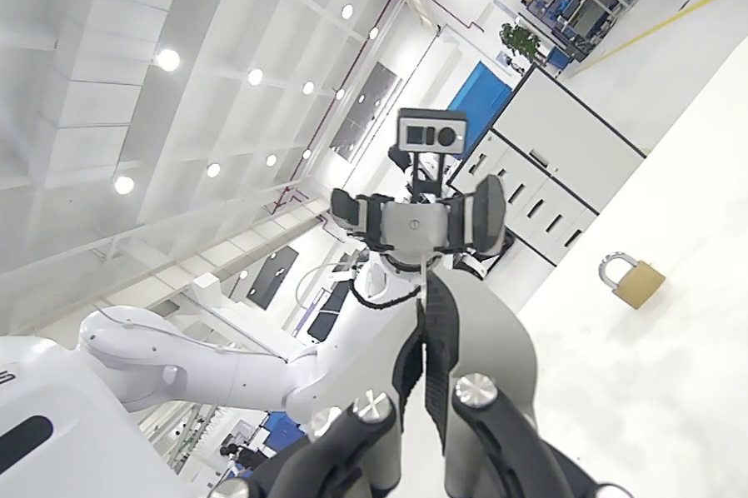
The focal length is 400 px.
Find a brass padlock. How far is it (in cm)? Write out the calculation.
Pixel: (642, 279)
Edges: (614, 294), (640, 261)
Size in the image = sqrt((640 - 614)^2 + (294 - 261)^2) = 42 px
Actual size: about 4.1 cm
Depth = focal length * actual size / size in the image = 400 * 4.1 / 42 = 39.0 cm
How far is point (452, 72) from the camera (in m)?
5.59
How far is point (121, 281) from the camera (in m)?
4.35
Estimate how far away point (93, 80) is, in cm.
278.8
